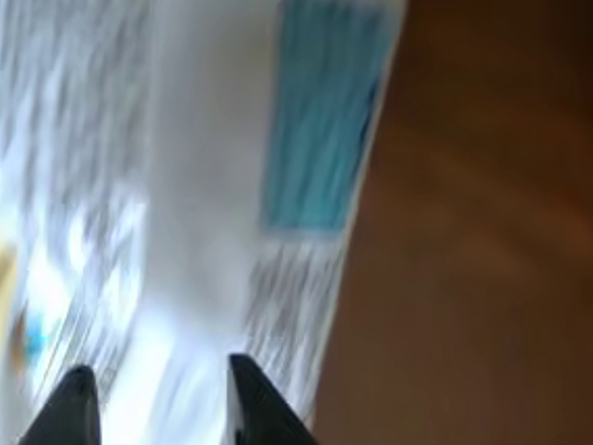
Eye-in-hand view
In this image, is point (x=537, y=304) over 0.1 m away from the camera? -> yep
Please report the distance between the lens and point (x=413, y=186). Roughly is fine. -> 0.22 m
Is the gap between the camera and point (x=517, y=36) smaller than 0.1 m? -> nope
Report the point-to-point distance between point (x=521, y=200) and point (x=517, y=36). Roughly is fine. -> 0.05 m
